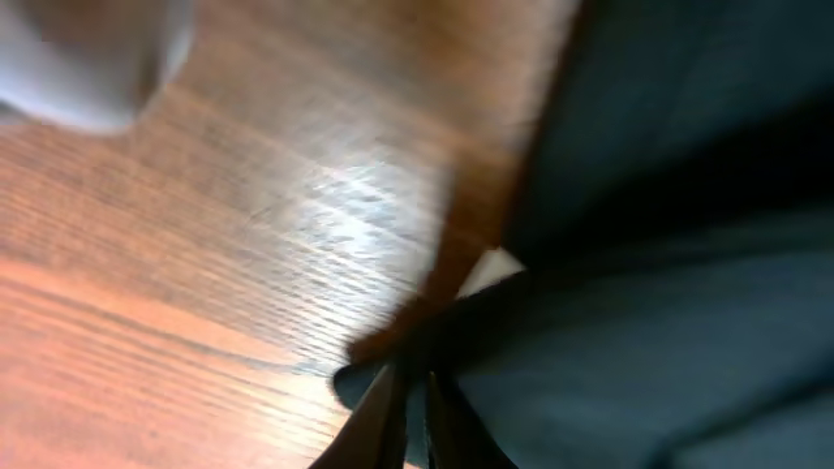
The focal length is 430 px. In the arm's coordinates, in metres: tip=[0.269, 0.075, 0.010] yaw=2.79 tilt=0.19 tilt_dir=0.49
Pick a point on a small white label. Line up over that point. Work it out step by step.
Small white label: at (489, 272)
Going straight down, the gripper lands at: (422, 332)
Offset right in the picture ≈ 0.014 m
Offset up in the picture ≈ 0.020 m
Picture right, in the arm's axes = (cos(yaw), sin(yaw)) = (cos(2.79), sin(2.79)) = (-0.939, 0.344)
Picture up, in the arm's axes = (-sin(yaw), cos(yaw)) = (-0.344, -0.939)
Move = offset right × picture right + offset up × picture up = 0.014 × (-0.939, 0.344) + 0.020 × (-0.344, -0.939) = (-0.020, -0.014) m
New position = tip + move = (0.269, 0.075) + (-0.020, -0.014) = (0.249, 0.061) m
Length of the move = √((-0.020)² + (-0.014)²) = 0.024 m
Already lined up (within 0.02 m)? 0.024 ≥ 0.02, so no
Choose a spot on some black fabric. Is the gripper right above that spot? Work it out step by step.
Black fabric: at (652, 262)
Going straight down, the gripper lands at: (422, 332)
Offset right in the picture ≈ 0.046 m
Offset up in the picture ≈ 0.030 m
Picture right, in the arm's axes = (cos(yaw), sin(yaw)) = (cos(2.79), sin(2.79)) = (-0.939, 0.344)
Picture up, in the arm's axes = (-sin(yaw), cos(yaw)) = (-0.344, -0.939)
Move = offset right × picture right + offset up × picture up = 0.046 × (-0.939, 0.344) + 0.030 × (-0.344, -0.939) = (-0.054, -0.012) m
New position = tip + move = (0.269, 0.075) + (-0.054, -0.012) = (0.215, 0.063) m
Length of the move = √((-0.054)² + (-0.012)²) = 0.055 m
Lined up (within 0.02 m)? 0.055 ≥ 0.02, so no
